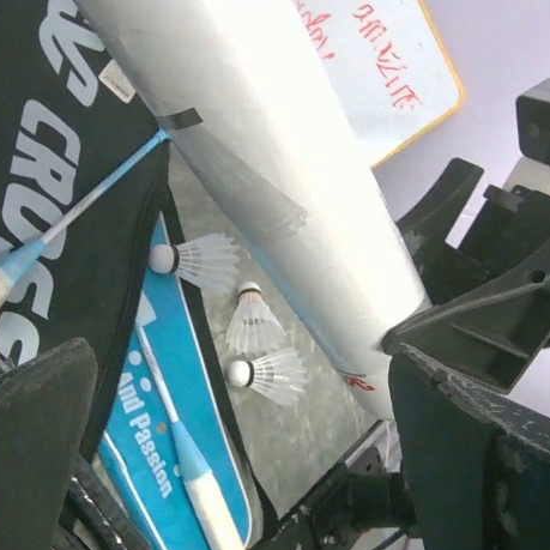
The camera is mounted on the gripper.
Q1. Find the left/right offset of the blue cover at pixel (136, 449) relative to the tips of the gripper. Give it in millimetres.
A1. Left by 92 mm.

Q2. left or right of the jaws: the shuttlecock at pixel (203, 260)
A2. Left.

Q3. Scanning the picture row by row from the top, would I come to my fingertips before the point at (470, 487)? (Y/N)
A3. Y.

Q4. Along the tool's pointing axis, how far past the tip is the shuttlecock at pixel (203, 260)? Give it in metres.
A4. 0.248 m.

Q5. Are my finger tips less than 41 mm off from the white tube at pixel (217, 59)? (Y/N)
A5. N.

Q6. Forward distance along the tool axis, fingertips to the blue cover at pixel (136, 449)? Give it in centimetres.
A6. 7.7 cm.

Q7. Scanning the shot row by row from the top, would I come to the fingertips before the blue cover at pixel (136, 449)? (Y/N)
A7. Y.

